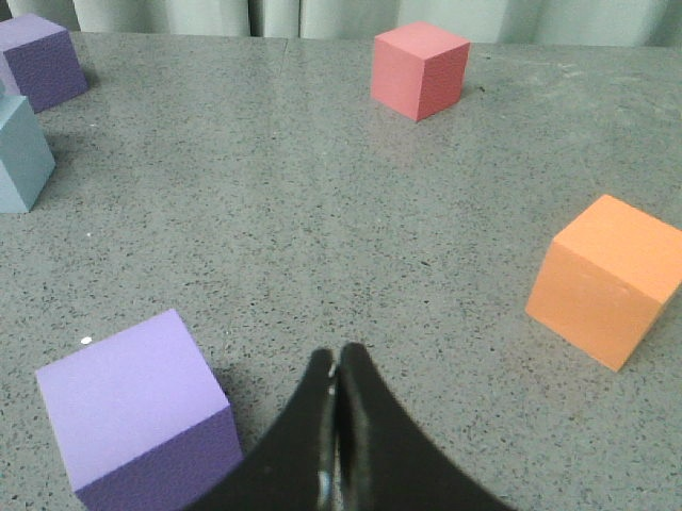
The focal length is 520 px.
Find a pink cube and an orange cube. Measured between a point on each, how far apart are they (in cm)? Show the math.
Pink cube: pixel (420, 59), depth ≈ 44.7 cm
Orange cube: pixel (610, 277), depth ≈ 26.9 cm
Gap in the image plane ≈ 18.6 cm
Depth gap = 44.7 − 26.9 = 17.8 cm
Distance = √(gap in the image plane² + depth gap²) = √(18.6² + 17.8²) = 25.7 cm
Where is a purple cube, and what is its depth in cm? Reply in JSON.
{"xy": [141, 412], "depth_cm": 20.8}
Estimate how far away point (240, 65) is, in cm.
55.7
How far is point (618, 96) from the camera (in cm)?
52.6
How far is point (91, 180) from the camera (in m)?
0.410
